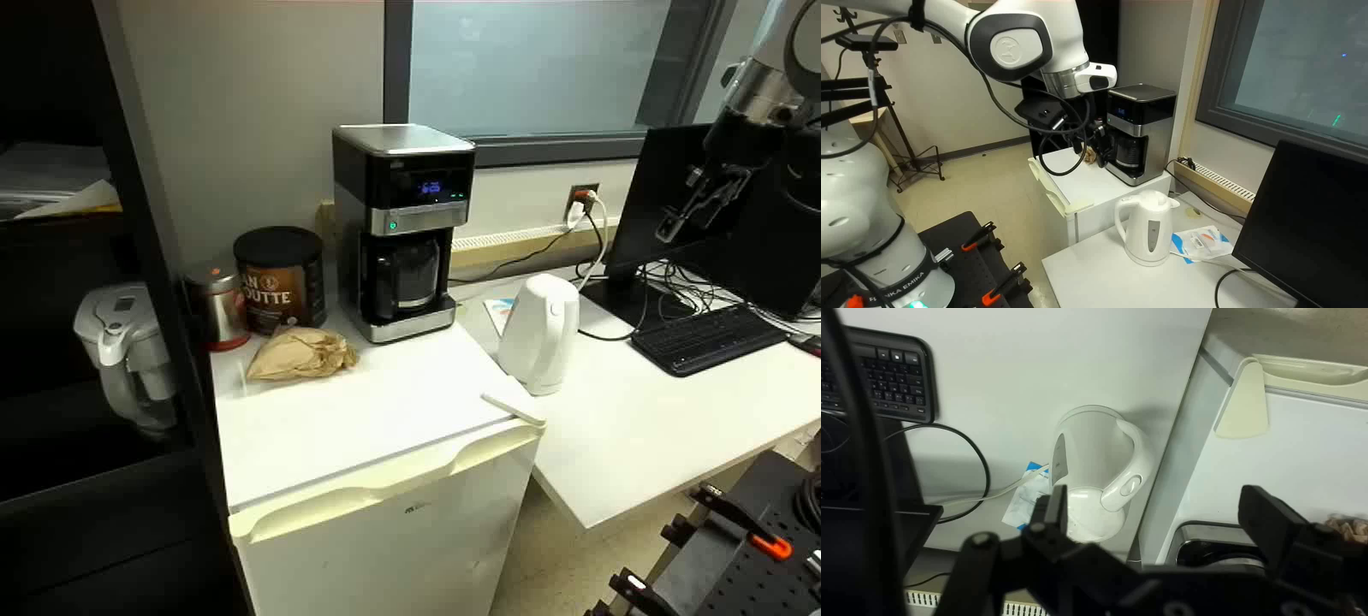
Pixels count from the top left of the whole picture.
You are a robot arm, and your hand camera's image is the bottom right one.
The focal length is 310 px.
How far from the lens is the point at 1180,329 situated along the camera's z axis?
534mm

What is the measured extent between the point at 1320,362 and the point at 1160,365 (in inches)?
9.33

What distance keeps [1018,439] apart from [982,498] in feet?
0.639

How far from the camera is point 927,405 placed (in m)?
0.602

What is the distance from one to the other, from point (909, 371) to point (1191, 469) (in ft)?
1.749

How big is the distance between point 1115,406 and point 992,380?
239 mm

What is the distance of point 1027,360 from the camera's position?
1.881 ft

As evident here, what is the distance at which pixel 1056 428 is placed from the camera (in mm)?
641

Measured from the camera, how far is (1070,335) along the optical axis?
0.544 meters

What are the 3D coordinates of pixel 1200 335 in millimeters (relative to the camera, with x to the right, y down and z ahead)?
(182, -219, 539)

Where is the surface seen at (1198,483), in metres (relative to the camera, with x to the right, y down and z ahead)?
(0.180, 0.036, 0.545)

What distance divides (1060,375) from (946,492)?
1.361 feet

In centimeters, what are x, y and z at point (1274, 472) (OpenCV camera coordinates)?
(30.0, 1.6, 52.2)

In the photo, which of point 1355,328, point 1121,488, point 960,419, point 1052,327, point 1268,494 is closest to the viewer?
point 1268,494

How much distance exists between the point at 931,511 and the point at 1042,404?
0.910 ft

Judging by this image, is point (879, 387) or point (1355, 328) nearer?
point (879, 387)

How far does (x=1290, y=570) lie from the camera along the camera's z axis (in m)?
0.089

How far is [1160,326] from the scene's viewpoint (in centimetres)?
53.2

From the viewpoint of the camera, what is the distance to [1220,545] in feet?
1.770

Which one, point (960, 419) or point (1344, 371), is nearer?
point (1344, 371)

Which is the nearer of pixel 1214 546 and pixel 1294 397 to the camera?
pixel 1294 397

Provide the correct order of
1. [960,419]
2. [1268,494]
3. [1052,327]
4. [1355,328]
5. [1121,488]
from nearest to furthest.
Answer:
[1268,494] → [1121,488] → [1052,327] → [960,419] → [1355,328]

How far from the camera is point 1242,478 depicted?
53.3 cm
